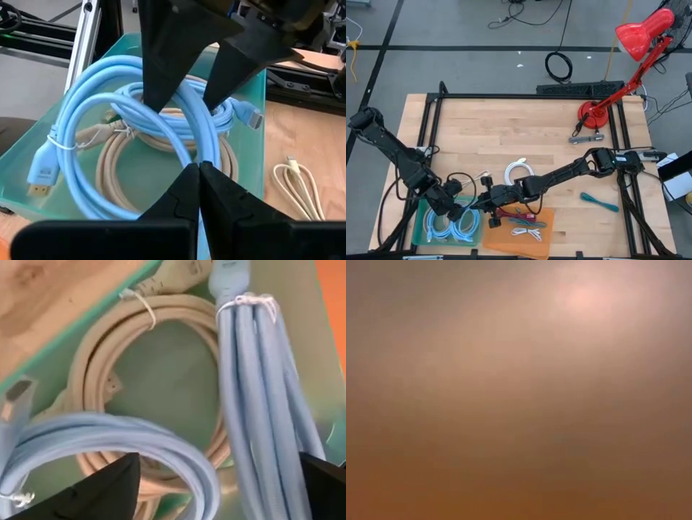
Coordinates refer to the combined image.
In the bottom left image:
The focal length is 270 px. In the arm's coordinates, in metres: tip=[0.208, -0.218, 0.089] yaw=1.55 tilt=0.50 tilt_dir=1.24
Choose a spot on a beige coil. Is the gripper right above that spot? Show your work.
Beige coil: at (113, 336)
Spot straight below the gripper: (215, 460)
Offset right in the picture ≈ -0.021 m
Offset up in the picture ≈ 0.041 m
Picture right, in the arm's axes = (cos(yaw), sin(yaw)) = (cos(1.55), sin(1.55)) = (0.021, 1.000)
Picture up, in the arm's axes = (-sin(yaw), cos(yaw)) = (-1.000, 0.021)
Move = offset right * picture right + offset up * picture up = -0.021 * (0.021, 1.000) + 0.041 * (-1.000, 0.021) = (-0.041, -0.020) m
New position = tip + move = (0.208, -0.218) + (-0.041, -0.020) = (0.167, -0.238) m
Length of the move = sqrt((-0.041)^2 + (-0.020)^2) = 0.046 m
Lined up (within 0.02 m)? 0.046 >= 0.02, so no
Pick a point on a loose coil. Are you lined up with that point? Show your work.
Loose coil: at (130, 435)
Spot straight below the gripper: (215, 460)
Offset right in the picture ≈ -0.025 m
Offset up in the picture ≈ 0.000 m
Picture right, in the arm's axes = (cos(yaw), sin(yaw)) = (cos(1.55), sin(1.55)) = (0.021, 1.000)
Picture up, in the arm's axes = (-sin(yaw), cos(yaw)) = (-1.000, 0.021)
Move = offset right * picture right + offset up * picture up = -0.025 * (0.021, 1.000) + 0.000 * (-1.000, 0.021) = (-0.001, -0.025) m
New position = tip + move = (0.208, -0.218) + (-0.001, -0.025) = (0.207, -0.243) m
Length of the move = sqrt((-0.001)^2 + (-0.025)^2) = 0.025 m
Lined up (within 0.02 m)? 0.025 >= 0.02, so no
